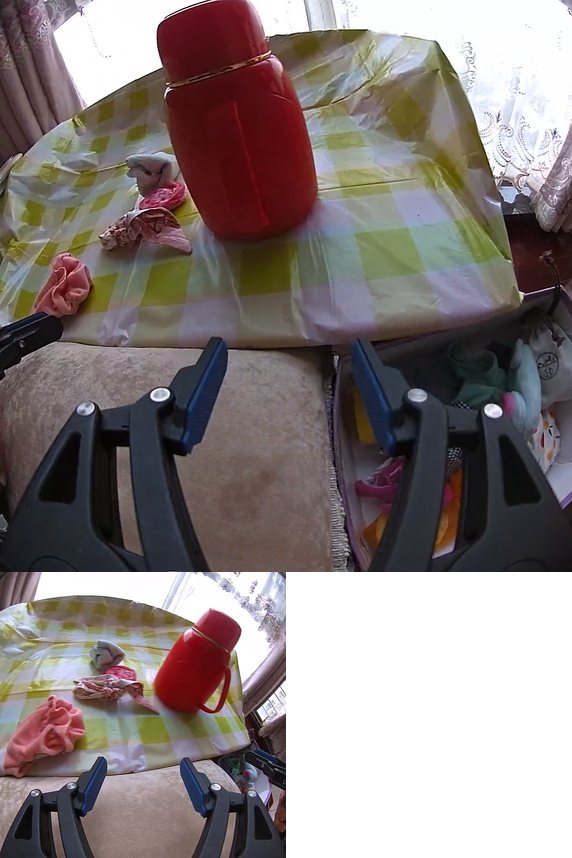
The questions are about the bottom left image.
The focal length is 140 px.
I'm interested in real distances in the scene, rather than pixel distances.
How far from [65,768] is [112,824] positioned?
4.18 inches

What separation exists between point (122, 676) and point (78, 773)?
0.205m

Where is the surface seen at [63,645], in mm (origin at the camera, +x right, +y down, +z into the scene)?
(-256, -231, 347)

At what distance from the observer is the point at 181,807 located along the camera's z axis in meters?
0.121

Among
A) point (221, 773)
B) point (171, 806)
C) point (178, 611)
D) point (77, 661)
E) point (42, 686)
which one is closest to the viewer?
point (171, 806)

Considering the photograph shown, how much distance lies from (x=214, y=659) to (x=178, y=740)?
165 millimetres

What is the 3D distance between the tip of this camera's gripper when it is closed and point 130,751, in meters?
0.082

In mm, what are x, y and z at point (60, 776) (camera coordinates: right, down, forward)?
(-116, 84, 149)

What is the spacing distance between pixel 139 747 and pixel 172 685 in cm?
13.7

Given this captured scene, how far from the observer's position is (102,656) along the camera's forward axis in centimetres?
28.2

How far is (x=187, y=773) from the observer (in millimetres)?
91

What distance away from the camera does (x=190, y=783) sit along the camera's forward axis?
0.084m

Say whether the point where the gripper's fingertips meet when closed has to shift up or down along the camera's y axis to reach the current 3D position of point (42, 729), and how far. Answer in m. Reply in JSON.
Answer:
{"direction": "up", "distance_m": 0.026}

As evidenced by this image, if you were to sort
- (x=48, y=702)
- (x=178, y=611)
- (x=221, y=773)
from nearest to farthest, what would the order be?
1. (x=48, y=702)
2. (x=221, y=773)
3. (x=178, y=611)

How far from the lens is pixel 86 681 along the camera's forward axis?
0.796 ft

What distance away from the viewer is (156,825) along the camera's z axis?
0.326 feet

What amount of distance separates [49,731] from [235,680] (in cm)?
54.2

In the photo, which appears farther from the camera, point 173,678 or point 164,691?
point 164,691

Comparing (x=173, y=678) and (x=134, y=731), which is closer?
(x=134, y=731)

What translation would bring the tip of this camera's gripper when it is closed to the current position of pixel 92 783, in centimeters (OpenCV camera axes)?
(-3.3, 0.1, -5.2)

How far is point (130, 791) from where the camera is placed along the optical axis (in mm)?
132

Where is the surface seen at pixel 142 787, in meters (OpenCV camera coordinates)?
(-0.001, 0.084, 0.140)

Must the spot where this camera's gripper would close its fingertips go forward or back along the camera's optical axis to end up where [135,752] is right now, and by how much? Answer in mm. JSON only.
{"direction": "forward", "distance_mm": 79}

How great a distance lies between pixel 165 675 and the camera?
10.70 inches

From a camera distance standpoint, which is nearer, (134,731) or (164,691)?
(134,731)

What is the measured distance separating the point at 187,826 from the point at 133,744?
148 mm

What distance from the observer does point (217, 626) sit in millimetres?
171
